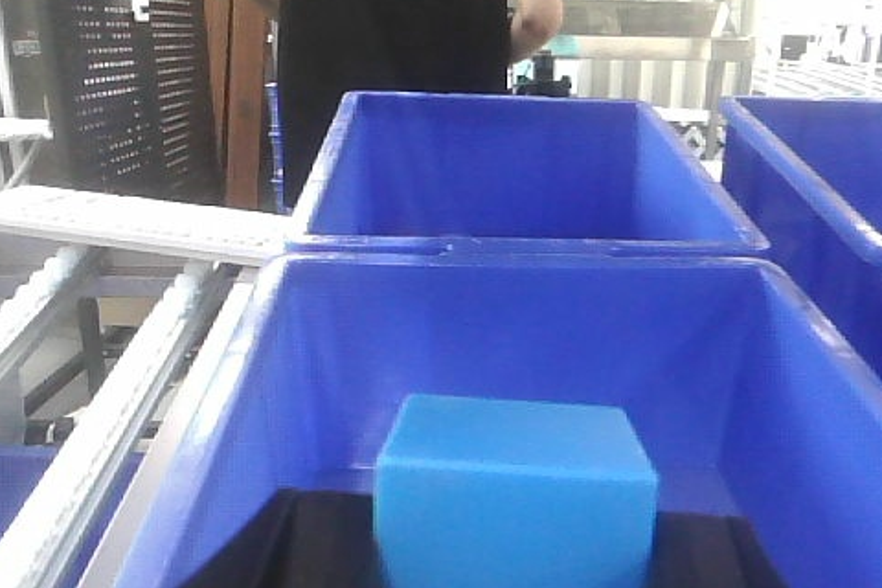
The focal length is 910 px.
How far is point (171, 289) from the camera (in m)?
0.96
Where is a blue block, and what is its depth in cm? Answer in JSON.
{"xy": [515, 515], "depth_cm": 11.4}
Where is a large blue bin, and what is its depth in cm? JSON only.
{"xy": [416, 173], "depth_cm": 102.8}
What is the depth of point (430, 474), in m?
0.11
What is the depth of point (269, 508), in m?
0.11
